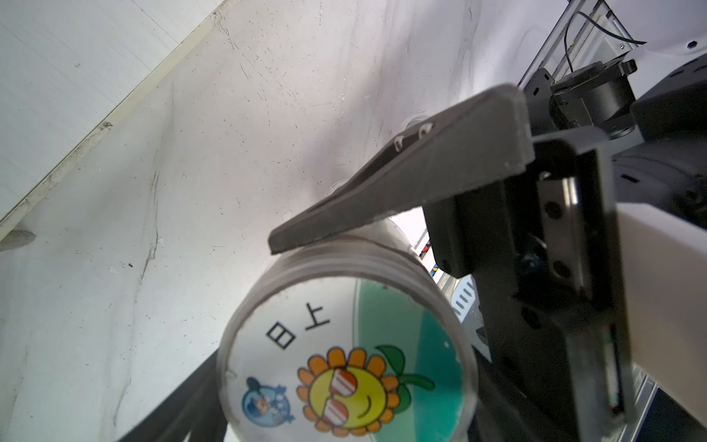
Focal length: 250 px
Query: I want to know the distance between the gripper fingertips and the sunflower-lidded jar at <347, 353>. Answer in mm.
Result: Something like 22 mm.
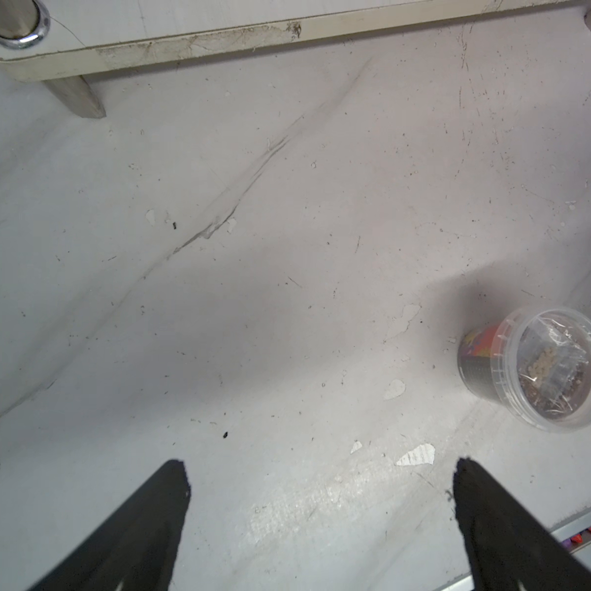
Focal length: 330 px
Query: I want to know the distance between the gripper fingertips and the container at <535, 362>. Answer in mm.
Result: Something like 158 mm.
